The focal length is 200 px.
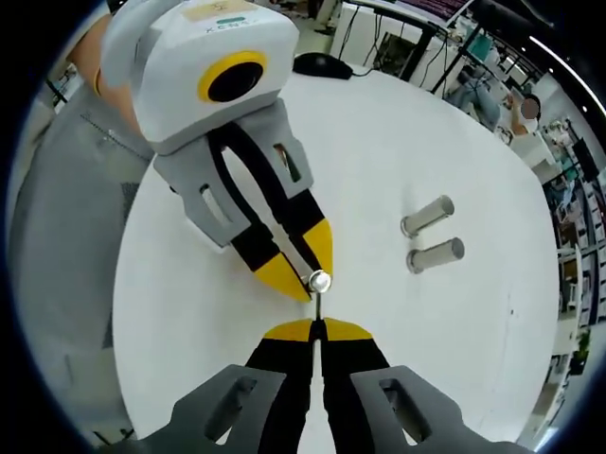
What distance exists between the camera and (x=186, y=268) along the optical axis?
158 mm

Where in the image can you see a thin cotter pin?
(316,305)

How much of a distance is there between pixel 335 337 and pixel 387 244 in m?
0.132

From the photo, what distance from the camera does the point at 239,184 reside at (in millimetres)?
190

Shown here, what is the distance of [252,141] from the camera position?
0.334 ft

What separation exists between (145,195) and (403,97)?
0.443m

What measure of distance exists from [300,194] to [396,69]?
7.905 ft

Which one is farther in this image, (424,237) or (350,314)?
(424,237)

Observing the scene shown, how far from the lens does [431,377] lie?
0.506ft

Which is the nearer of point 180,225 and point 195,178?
point 195,178

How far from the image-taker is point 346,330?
9.2 cm

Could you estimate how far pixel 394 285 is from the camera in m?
0.182

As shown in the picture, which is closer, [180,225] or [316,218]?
[316,218]

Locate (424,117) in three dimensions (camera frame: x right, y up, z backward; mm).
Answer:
(205, 208, -283)

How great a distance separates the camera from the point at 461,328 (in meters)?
0.177

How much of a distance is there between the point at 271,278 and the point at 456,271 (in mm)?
221

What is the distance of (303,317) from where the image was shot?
162 mm

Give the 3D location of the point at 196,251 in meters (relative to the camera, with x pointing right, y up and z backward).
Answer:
(-0.108, -0.018, -0.164)
